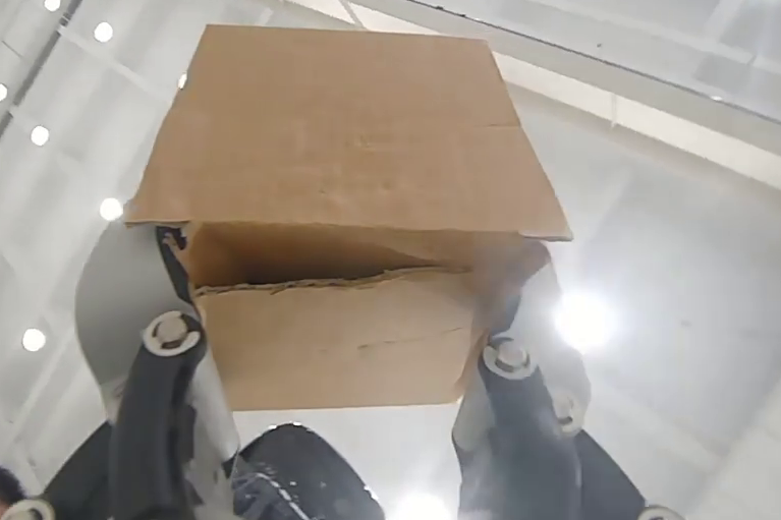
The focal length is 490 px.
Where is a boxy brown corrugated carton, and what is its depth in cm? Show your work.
Pixel: (361, 194)
Edge pixels: (126, 213), (568, 230)
Apparent span = √((568 - 126)² + (230 - 213)²) = 442 px
Actual span ≈ 8.6 cm
Distance from the camera = focal length · actual span / apparent span = 490 · 8.6 / 442 = 9.5 cm
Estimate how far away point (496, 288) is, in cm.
10.6
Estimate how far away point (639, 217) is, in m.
4.389
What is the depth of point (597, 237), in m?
4.501
